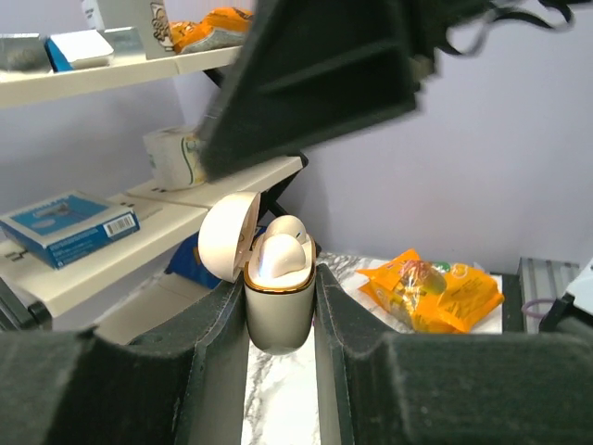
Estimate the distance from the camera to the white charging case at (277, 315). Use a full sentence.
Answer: Seen from the camera, the white charging case at (277, 315) lies at a depth of 109 millimeters.
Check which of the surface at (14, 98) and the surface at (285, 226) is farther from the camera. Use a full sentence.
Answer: Of the surface at (14, 98) and the surface at (285, 226), the more distant from the viewpoint is the surface at (14, 98).
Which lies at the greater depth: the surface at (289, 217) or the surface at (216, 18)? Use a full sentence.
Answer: Looking at the surface at (289, 217) and the surface at (216, 18), the one further back is the surface at (216, 18).
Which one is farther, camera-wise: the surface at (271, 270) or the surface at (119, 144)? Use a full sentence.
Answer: Comparing how far the surface at (271, 270) and the surface at (119, 144) are from the camera, the farther is the surface at (119, 144).
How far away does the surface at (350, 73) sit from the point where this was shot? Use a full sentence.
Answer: The surface at (350, 73) lies at roughly 125 millimeters from the camera.
